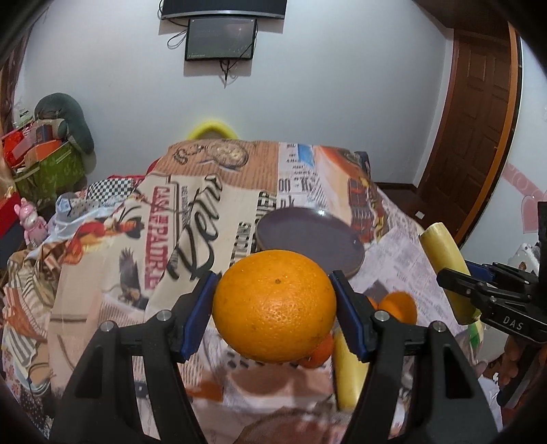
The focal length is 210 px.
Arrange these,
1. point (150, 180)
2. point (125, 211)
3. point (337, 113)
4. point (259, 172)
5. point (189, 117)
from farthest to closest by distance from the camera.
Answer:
1. point (337, 113)
2. point (189, 117)
3. point (259, 172)
4. point (150, 180)
5. point (125, 211)

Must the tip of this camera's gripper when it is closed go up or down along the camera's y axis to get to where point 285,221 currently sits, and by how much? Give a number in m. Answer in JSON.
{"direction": "up", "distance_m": 0.032}

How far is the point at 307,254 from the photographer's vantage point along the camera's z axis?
0.344m

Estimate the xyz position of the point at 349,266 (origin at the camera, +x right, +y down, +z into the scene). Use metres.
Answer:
(0.120, 0.075, 0.316)

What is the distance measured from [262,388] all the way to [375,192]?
1.882 ft

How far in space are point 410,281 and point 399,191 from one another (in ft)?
6.736

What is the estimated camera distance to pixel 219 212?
1.339 ft

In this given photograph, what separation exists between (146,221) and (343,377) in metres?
0.377

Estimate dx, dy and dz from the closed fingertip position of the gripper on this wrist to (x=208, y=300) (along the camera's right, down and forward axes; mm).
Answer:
(-32, 4, -37)

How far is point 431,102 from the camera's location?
4.610 ft

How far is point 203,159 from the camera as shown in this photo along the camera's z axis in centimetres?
51.2

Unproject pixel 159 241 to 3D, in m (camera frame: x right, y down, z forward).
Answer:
(-0.190, 0.036, 0.312)

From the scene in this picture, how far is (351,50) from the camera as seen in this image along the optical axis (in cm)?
104.5

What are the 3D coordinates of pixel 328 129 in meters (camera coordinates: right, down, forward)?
(0.404, -0.670, 1.426)

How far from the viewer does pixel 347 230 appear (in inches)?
15.73

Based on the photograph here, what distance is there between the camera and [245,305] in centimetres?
8.4

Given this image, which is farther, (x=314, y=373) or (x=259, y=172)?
(x=259, y=172)

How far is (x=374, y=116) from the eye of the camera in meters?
1.425

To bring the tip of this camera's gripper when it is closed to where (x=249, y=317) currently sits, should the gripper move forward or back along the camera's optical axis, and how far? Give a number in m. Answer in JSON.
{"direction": "back", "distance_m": 0.049}

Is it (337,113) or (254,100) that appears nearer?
(254,100)

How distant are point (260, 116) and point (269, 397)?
1402 millimetres

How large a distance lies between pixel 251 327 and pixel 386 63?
188.5cm

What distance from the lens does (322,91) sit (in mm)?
1230

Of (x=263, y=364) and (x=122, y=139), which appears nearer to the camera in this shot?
(x=263, y=364)

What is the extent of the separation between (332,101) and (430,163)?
4.403 feet

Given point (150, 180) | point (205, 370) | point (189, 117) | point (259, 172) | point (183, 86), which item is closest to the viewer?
point (205, 370)

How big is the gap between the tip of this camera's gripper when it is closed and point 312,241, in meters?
0.252
